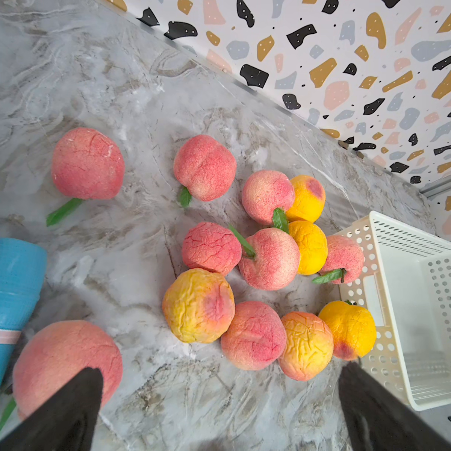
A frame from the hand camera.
From the hand's current position, the pink-red peach seen at column 253, row 339 is to the right.
For alignment with the pink peach seen at column 88, row 163, the direction of travel is left.
Pointing the TCP at the pink peach seen at column 88, row 163 means moving it in the image up.
The approach-axis offset between the TCP and the pink-red peach seen at column 253, row 339 is 117 millimetres.
